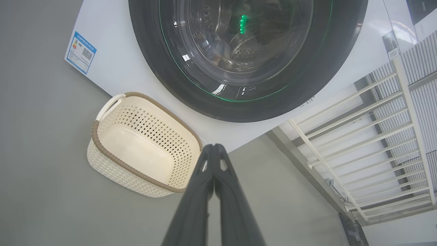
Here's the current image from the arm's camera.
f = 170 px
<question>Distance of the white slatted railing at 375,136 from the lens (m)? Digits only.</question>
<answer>1.416</answer>
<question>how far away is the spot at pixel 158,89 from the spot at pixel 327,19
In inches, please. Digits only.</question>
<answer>16.5</answer>
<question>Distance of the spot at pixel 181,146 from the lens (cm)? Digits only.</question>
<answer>55.4</answer>
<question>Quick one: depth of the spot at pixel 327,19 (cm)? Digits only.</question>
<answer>30.4</answer>
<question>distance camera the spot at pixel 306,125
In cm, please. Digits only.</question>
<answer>148.7</answer>
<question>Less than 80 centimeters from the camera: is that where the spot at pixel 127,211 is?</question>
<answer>yes</answer>
